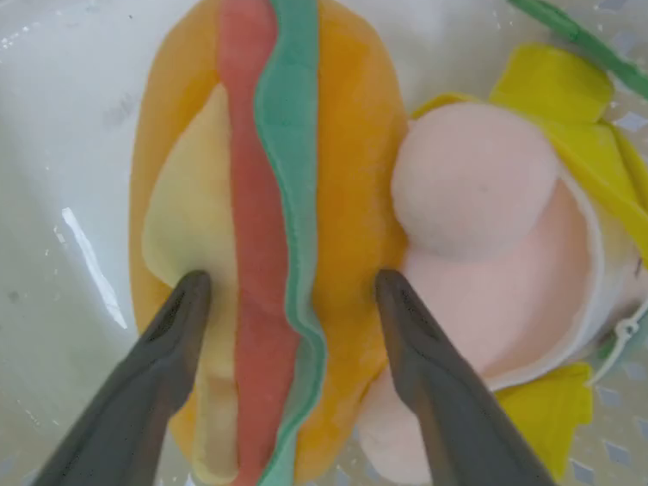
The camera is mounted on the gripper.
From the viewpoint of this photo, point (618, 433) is 131 mm away.
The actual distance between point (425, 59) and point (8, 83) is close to 161 mm.
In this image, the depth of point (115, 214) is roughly 171 mm.
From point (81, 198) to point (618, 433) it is 212 mm.
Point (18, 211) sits 167 mm from the camera.
